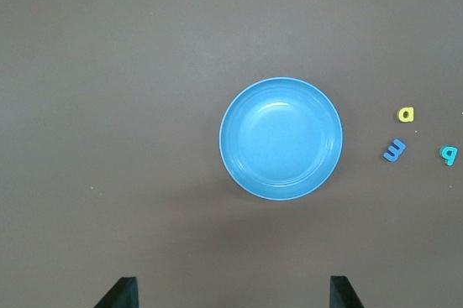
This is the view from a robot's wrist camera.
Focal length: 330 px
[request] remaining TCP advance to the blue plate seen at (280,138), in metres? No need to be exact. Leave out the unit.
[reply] 0.38
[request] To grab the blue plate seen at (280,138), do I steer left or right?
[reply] right
